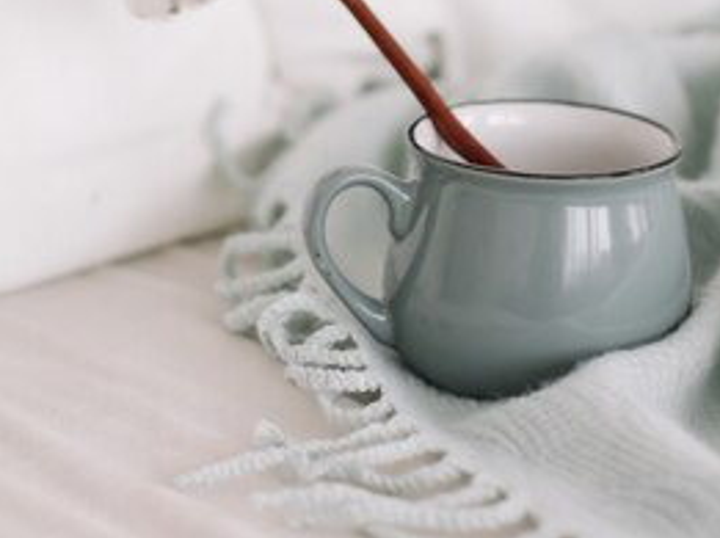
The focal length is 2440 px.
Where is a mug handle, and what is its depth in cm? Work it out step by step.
Pixel: (321, 235)
Opposite edges: (357, 166), (376, 340)
Size in pixels = sqrt((376 - 357)^2 + (340 - 166)^2) = 175 px
Real size: about 5.6 cm
Depth = focal length * real size / size in pixels = 2440 * 5.6 / 175 = 78.1 cm
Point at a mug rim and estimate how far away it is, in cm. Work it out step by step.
Pixel: (547, 175)
Opposite edges: (406, 139), (680, 147)
Size in pixels = sqrt((680 - 406)^2 + (147 - 139)^2) = 274 px
Real size: about 8.4 cm
Depth = focal length * real size / size in pixels = 2440 * 8.4 / 274 = 74.8 cm
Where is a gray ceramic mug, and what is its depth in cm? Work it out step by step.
Pixel: (522, 246)
Opposite edges: (335, 291), (680, 205)
Size in pixels = sqrt((680 - 335)^2 + (291 - 205)^2) = 356 px
Real size: about 11.1 cm
Depth = focal length * real size / size in pixels = 2440 * 11.1 / 356 = 76.1 cm
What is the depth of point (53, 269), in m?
0.881
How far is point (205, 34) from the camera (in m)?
0.931
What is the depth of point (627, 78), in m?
0.918
